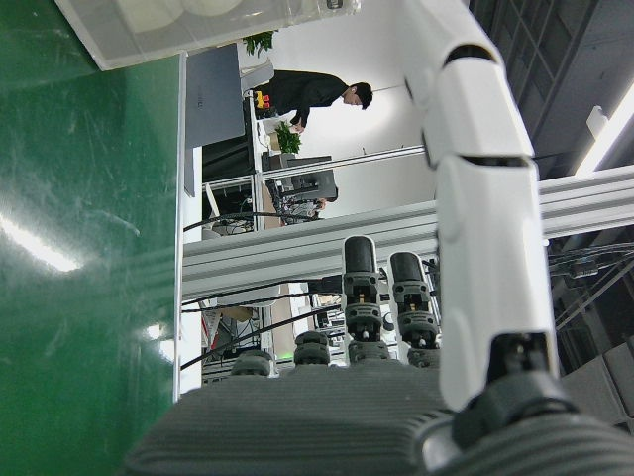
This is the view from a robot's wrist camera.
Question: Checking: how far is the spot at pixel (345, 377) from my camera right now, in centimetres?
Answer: 12.8 cm

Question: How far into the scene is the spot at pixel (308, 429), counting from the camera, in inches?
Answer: 3.9 in

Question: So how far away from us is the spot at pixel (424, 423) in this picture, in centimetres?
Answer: 10.1 cm

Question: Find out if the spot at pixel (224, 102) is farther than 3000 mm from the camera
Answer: No

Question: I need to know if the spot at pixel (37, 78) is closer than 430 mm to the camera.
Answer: Yes

